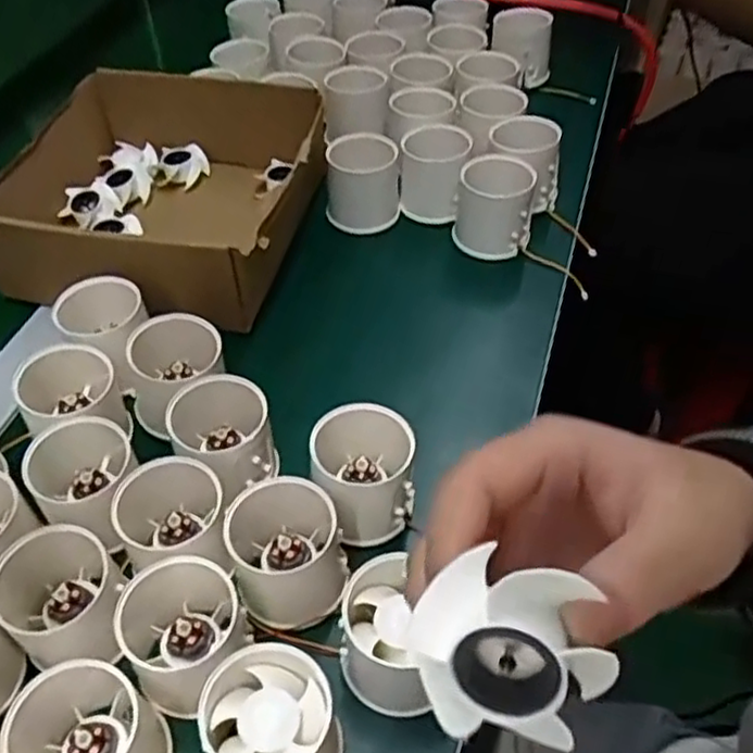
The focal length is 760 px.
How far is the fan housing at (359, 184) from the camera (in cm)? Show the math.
Edges: (362, 132), (362, 235)
True size ≈ 7.6 cm
Size in pixels = 235 − 132 = 103 px
Distance from the camera = focal length × true size ÷ size in pixels = 760 × 7.6 ÷ 103 = 56.1 cm
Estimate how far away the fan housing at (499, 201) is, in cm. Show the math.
Edges: (494, 153), (494, 261)
True size ≈ 7.7 cm
Size in pixels = 261 − 153 = 108 px
Distance from the camera = focal length × true size ÷ size in pixels = 760 × 7.7 ÷ 108 = 54.2 cm
